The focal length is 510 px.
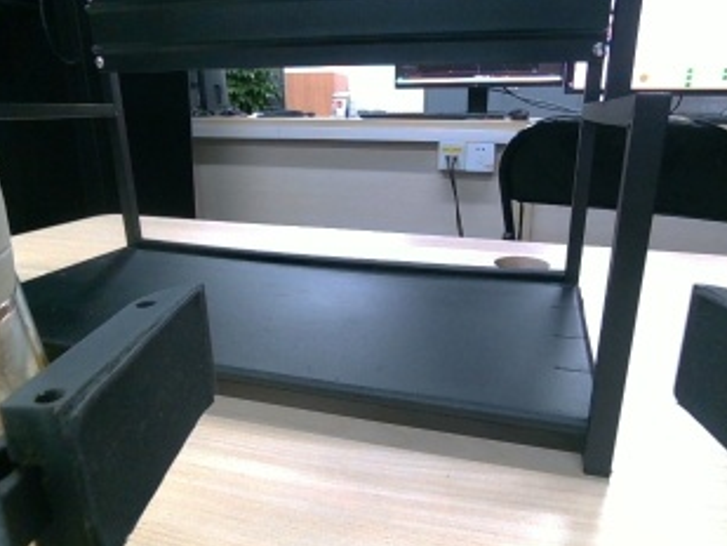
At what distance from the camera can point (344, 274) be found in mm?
414

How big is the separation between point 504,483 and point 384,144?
1511mm

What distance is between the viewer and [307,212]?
1.79 metres

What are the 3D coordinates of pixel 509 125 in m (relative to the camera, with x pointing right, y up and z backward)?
(0.435, 0.437, -1.492)

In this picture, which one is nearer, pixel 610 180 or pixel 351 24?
pixel 351 24

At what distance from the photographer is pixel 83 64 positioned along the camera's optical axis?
1.45 metres

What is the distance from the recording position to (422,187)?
5.367 ft

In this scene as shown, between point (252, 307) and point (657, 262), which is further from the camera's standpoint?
point (657, 262)

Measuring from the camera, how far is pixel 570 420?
224 mm

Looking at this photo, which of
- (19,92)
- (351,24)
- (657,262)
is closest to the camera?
(351,24)

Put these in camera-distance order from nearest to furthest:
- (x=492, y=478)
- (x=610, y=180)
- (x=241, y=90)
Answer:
(x=492, y=478) < (x=610, y=180) < (x=241, y=90)

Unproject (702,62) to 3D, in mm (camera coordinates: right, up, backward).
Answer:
(1063, 662, -1524)

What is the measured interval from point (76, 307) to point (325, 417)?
0.21 m

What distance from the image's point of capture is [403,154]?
1.62 metres

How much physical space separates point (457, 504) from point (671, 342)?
22.0 cm

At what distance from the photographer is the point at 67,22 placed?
1428 millimetres

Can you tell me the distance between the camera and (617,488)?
203 millimetres

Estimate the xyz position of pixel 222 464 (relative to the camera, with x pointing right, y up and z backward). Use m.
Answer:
(-0.061, -0.084, -0.228)

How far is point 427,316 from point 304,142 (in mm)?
1479

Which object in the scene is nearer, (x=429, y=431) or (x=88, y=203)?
(x=429, y=431)

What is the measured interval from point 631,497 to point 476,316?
15.4cm

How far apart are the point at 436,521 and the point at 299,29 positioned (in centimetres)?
31.0

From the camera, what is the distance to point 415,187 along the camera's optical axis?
1644mm
